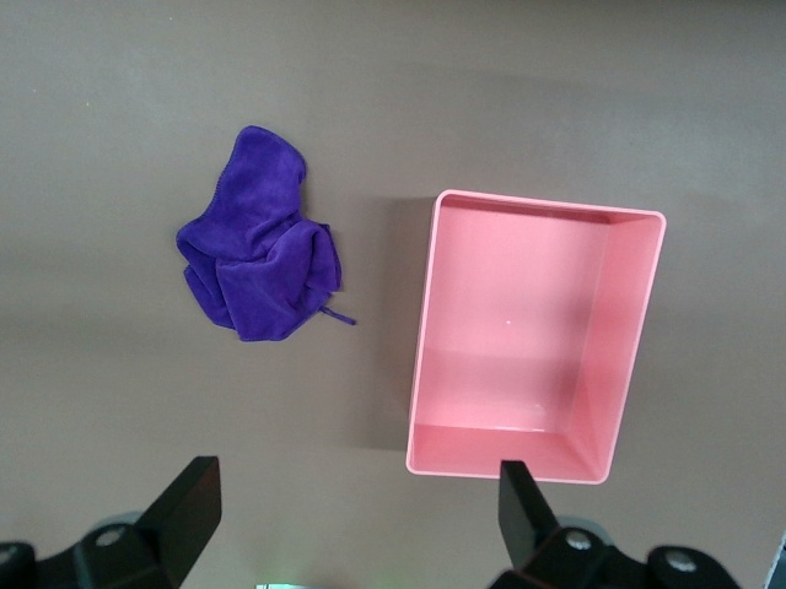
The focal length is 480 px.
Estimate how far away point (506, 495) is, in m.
0.138
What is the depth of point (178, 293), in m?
0.586
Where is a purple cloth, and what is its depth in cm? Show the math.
Position in the image: (263, 269)
Edge pixels: (226, 166), (287, 337)
Apparent size = sqrt((287 - 226)**2 + (337 - 166)**2) = 182 px
Physical size ~ 21.5 cm
Depth = focal length * physical size / apparent size = 480 * 21.5 / 182 = 56.7 cm
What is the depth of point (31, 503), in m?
0.646
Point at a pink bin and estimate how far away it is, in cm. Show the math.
Position in the image: (538, 285)
Edge pixels: (421, 329), (635, 354)
Apparent size = sqrt((635 - 421)**2 + (354 - 329)**2) = 215 px
Physical size ~ 24.9 cm
Depth = focal length * physical size / apparent size = 480 * 24.9 / 215 = 55.6 cm
